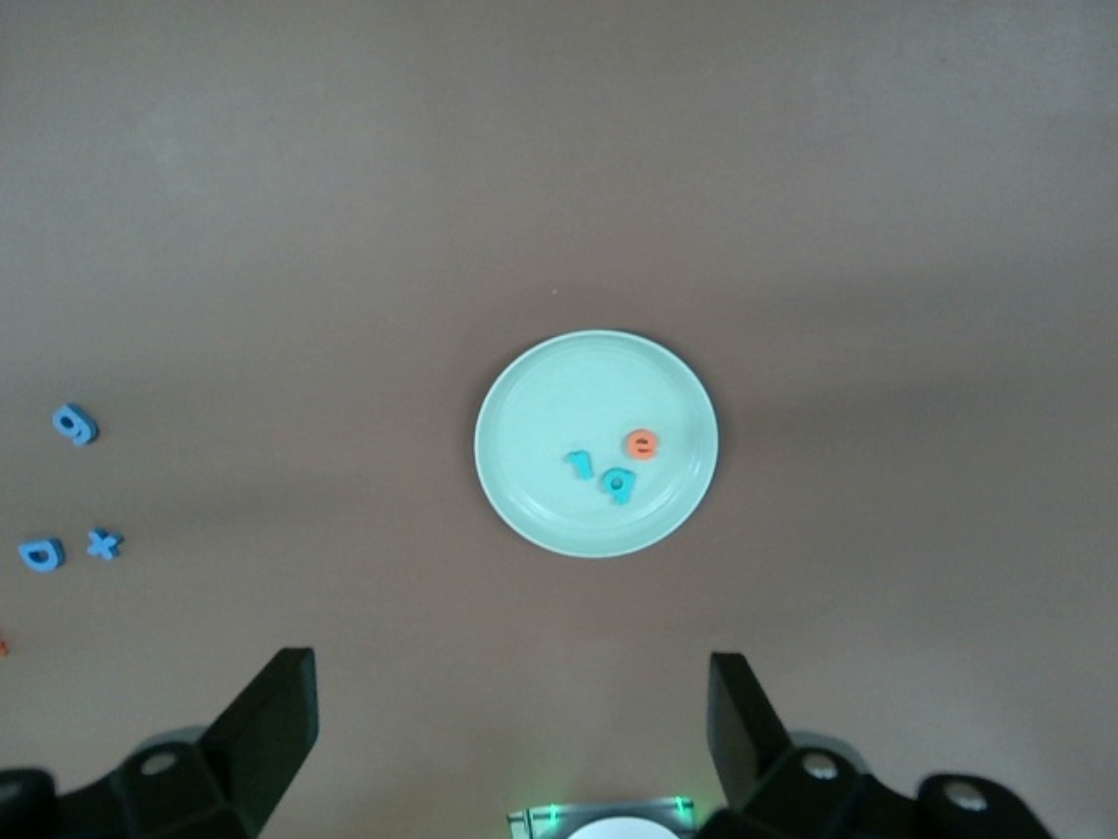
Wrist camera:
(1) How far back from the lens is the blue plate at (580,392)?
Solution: approximately 0.558 m
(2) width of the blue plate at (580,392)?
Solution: approximately 0.197 m
